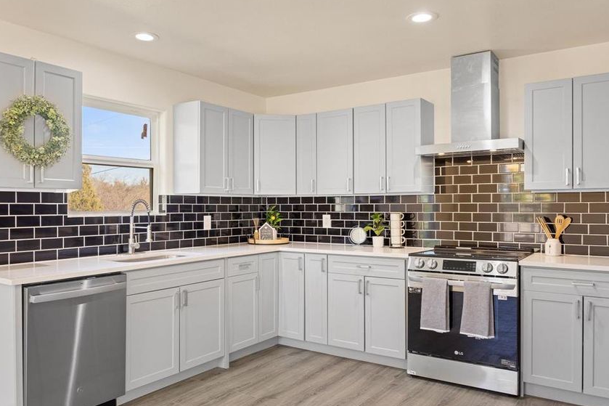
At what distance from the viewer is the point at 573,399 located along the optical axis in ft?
10.5

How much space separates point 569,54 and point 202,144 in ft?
9.99

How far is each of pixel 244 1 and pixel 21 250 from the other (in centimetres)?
217

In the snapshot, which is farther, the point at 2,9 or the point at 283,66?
the point at 283,66

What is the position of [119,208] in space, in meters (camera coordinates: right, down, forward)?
(-1.52, 0.04, 3.91)

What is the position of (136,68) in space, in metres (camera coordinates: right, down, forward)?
(-1.39, -1.11, 3.96)

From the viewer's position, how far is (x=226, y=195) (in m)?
4.55

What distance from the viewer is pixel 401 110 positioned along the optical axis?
4.19 metres

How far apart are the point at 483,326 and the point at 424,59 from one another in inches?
85.9

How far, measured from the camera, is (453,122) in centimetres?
397

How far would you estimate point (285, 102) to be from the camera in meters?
5.28

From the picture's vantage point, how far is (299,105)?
519 cm

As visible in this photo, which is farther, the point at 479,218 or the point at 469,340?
the point at 479,218

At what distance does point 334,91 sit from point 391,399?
9.88ft

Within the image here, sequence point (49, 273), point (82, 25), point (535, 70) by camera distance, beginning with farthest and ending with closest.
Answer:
point (535, 70) > point (82, 25) > point (49, 273)

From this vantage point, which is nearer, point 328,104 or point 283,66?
point 283,66

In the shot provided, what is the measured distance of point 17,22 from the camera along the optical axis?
3133mm

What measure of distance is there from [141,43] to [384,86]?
224 centimetres

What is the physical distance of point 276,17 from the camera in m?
3.10

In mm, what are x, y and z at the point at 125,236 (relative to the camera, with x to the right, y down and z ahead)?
(-1447, 270, 3852)

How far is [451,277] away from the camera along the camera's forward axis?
3477mm

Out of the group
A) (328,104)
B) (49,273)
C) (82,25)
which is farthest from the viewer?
(328,104)

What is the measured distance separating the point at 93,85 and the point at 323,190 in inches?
86.0
